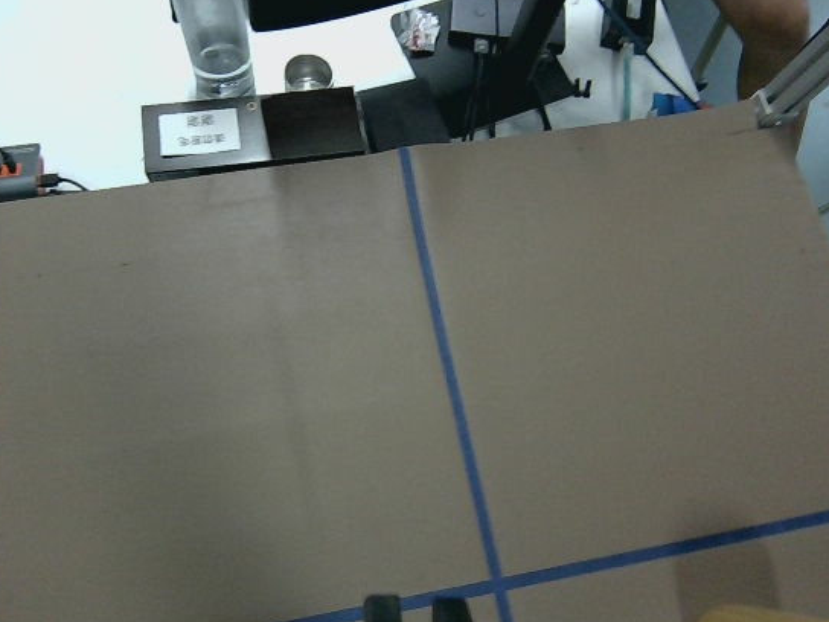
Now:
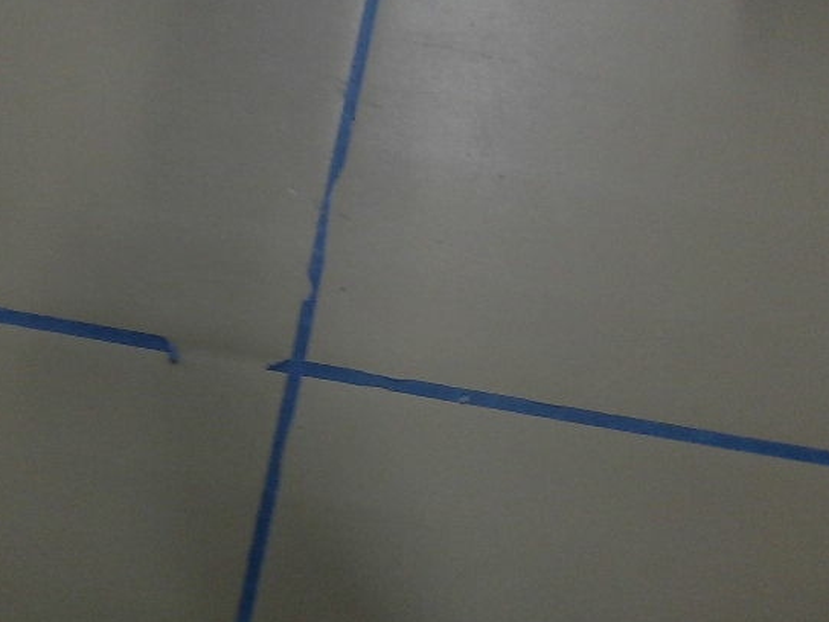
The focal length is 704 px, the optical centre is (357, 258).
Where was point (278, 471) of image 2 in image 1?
out of view
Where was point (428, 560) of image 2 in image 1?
out of view
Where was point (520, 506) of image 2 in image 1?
out of view
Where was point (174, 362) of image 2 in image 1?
out of view
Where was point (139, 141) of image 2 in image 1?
out of view
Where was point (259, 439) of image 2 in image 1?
out of view
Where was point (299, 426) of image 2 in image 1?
out of view
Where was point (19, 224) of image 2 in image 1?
out of view
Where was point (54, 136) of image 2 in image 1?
out of view
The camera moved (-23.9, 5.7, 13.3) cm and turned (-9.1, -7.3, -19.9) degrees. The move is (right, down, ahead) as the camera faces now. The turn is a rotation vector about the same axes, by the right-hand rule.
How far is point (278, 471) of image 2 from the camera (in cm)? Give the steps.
In image 1: out of view, so can't triangulate
Estimated depth ≈ 44.7 cm
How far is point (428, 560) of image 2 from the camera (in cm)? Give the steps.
In image 1: out of view, so can't triangulate
Estimated depth ≈ 44.4 cm
